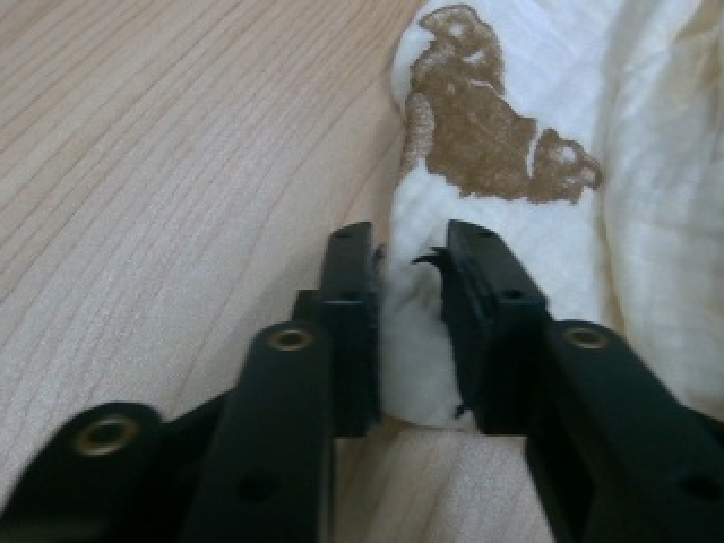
In terms of distance from the camera, does the spot at pixel (417, 32) exceed the spot at pixel (166, 274)? Answer: yes
i need the depth for the spot at pixel (44, 431) Answer: roughly 3.8 inches
So how far away from us is the spot at pixel (383, 168) in this picture? Answer: roughly 4.9 inches
